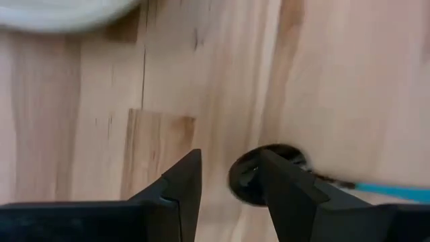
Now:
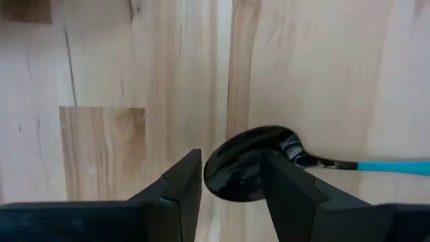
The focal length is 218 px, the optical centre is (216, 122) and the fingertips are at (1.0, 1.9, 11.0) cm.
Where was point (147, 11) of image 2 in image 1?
[208, 42]
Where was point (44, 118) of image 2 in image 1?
[116, 117]
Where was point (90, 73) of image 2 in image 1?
[157, 85]
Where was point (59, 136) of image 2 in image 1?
[124, 133]
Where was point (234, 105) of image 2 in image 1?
[267, 126]
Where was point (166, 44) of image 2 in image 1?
[219, 70]
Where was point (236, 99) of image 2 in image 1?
[269, 121]
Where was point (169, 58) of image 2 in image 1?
[220, 82]
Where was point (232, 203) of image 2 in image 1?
[256, 206]
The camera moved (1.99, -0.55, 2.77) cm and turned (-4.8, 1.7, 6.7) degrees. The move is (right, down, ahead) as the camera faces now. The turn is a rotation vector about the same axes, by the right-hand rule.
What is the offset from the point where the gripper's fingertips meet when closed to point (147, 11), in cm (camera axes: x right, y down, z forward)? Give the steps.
In image 1: (208, 42)
Lens distortion: small
Corrected for the turn = (208, 42) rotated by (4.8, -1.7, -6.7) degrees = (190, 22)
Disparity in x = 190 − 147 = 43 px
Pixels from centre = 190 − 216 = -26 px
Depth = (focal length × move right − pixels from centre × move ahead) / disparity = (218 × 1.99 − (-26) × 2.77) / 43 = (433.82 − (-72.02)) / 43 = 505.84 / 43 = 11.8 cm
Right of the camera = (x − centre x) × depth / focal length = (147 − 216) × 11.8 / 218 = -3.7 cm
Down from the camera = (y − centre y) × depth / focal length = (11 − 122) × 11.8 / 218 = -6.0 cm
Offset = (right, down, depth) − fingertips = (-3.7, -6.0, 11.8) − (1.0, 1.9, 11.0) = (-4.7, -7.9, 0.8) cm
Between the fingers? no
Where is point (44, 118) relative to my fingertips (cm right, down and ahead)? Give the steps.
In image 1: (116, 117)
Lens distortion: small
Corrected for the turn = (116, 117) rotated by (4.8, -1.7, -6.7) degrees = (107, 111)
Disparity in x = 107 − 44 = 63 px
Pixels from centre = 107 − 216 = -109 px
Depth = (focal length × move right − pixels from centre × move ahead) / disparity = (218 × 1.99 − (-109) × 2.77) / 63 = (433.82 − (-301.93)) / 63 = 735.75 / 63 = 11.7 cm
Right of the camera = (x − centre x) × depth / focal length = (44 − 216) × 11.7 / 218 = -9.2 cm
Down from the camera = (y − centre y) × depth / focal length = (118 − 122) × 11.7 / 218 = -0.2 cm
Offset = (right, down, depth) − fingertips = (-9.2, -0.2, 11.7) − (1.0, 1.9, 11.0) = (-10.2, -2.1, 0.7) cm
Between the fingers? no
